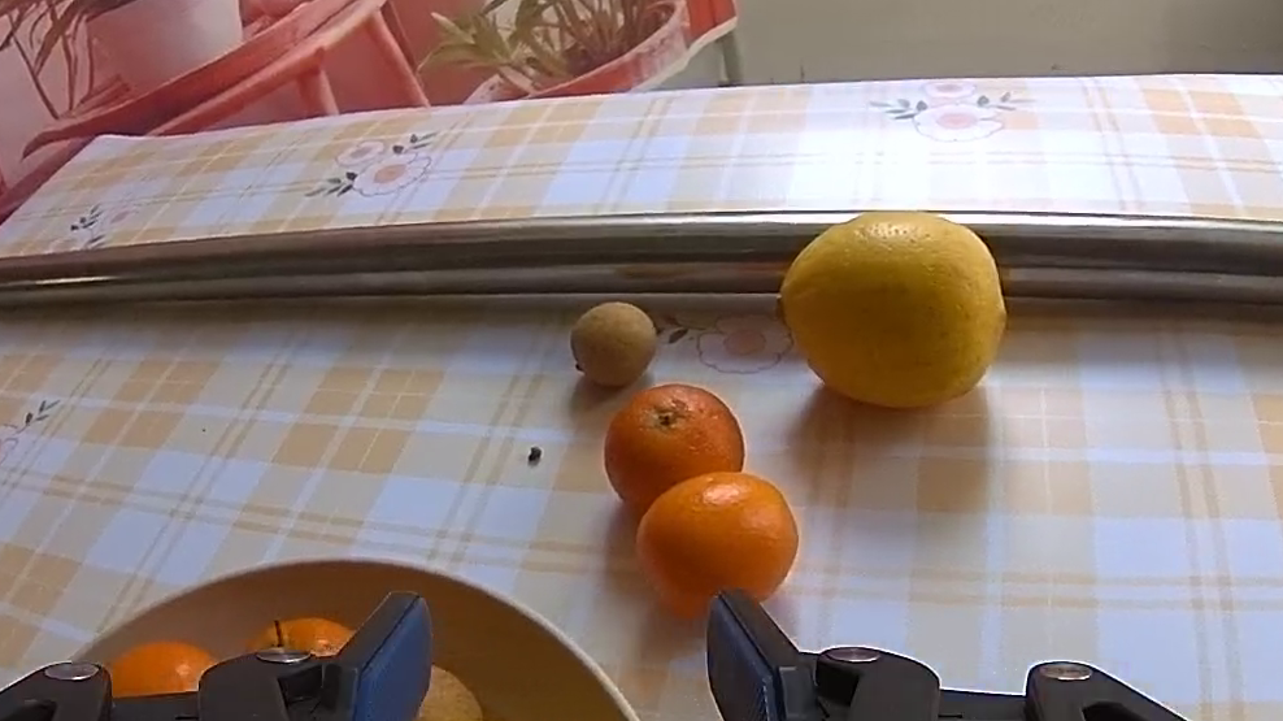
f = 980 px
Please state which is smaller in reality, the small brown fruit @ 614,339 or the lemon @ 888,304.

small brown fruit

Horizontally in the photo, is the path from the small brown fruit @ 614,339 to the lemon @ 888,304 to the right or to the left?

right

